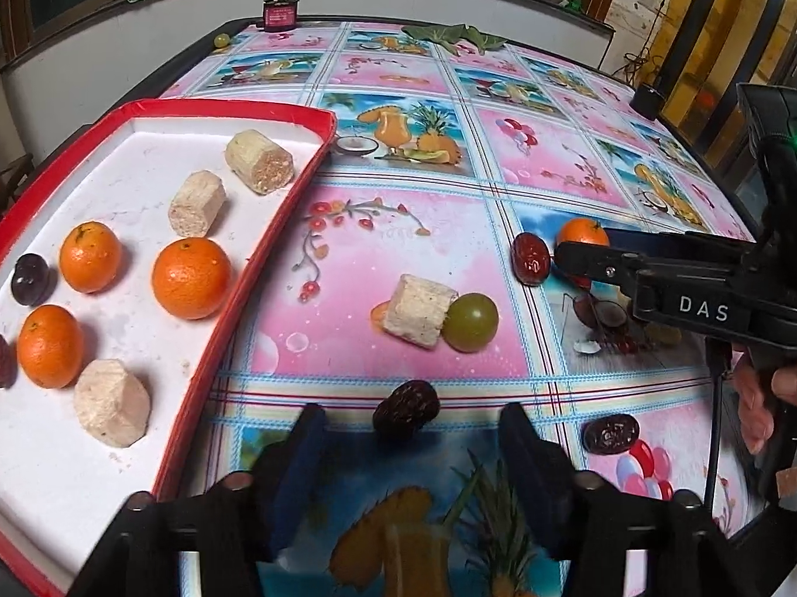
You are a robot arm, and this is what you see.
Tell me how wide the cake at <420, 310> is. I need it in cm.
2.4 cm.
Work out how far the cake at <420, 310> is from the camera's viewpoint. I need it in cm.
14.2 cm.
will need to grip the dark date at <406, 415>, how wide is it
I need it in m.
0.017 m.
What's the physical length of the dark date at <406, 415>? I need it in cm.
2.7 cm.
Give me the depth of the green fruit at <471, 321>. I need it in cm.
14.5 cm.
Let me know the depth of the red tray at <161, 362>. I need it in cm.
12.7 cm.
